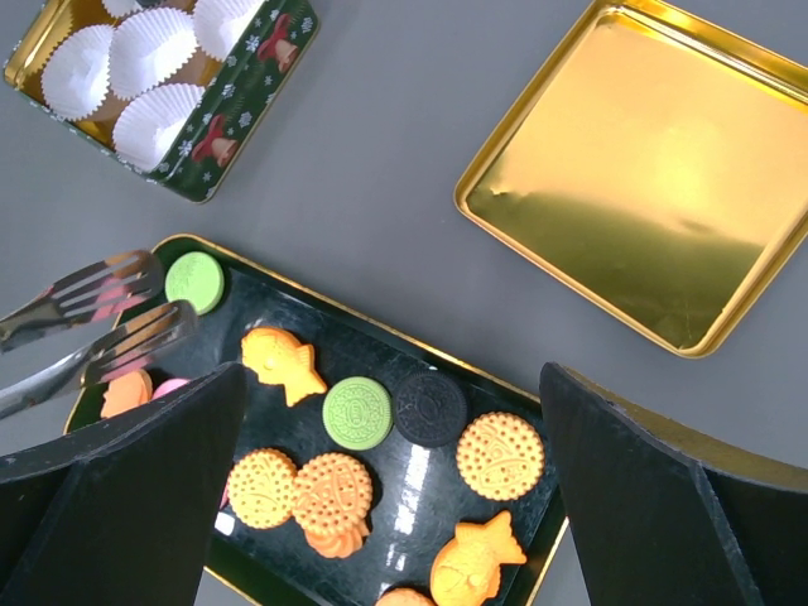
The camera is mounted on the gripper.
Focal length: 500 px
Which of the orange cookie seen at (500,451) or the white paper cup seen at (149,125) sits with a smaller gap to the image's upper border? the white paper cup
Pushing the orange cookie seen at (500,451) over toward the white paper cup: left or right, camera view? left
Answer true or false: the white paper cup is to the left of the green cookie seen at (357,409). true
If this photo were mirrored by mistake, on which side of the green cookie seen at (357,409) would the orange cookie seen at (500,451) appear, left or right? left
